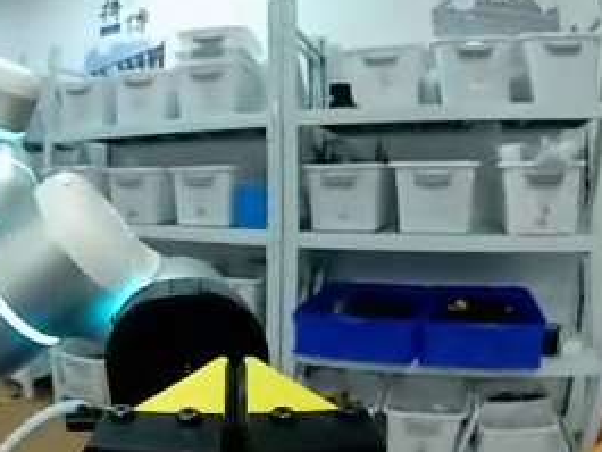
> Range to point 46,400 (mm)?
2096 millimetres
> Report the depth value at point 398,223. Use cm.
166.8 centimetres
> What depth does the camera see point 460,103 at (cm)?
150.4 centimetres
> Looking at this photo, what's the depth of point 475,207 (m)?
1.583 metres
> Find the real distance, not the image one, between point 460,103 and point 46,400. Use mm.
2318 millimetres
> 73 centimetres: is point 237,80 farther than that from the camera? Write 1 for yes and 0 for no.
1
